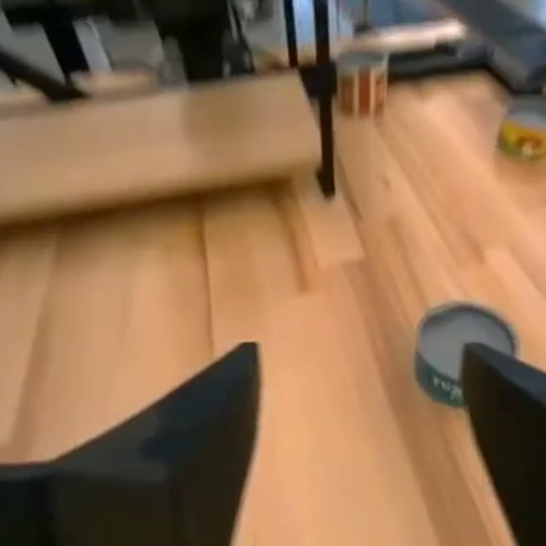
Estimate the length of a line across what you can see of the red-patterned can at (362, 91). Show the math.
Physical size: about 7.3 cm
Edges: (362, 52), (362, 116)
Apparent size = 116 - 52 = 64 px
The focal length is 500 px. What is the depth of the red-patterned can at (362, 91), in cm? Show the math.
Distance from the camera = focal length * physical size / apparent size = 500 * 7.3 / 64 = 57.0 cm
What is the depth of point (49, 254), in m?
0.453
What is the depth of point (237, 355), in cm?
9.9
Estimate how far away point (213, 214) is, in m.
0.478
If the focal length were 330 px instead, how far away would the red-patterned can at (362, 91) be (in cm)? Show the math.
Distance from the camera = focal length * physical size / apparent size = 330 * 7.3 / 64 = 37.6 cm
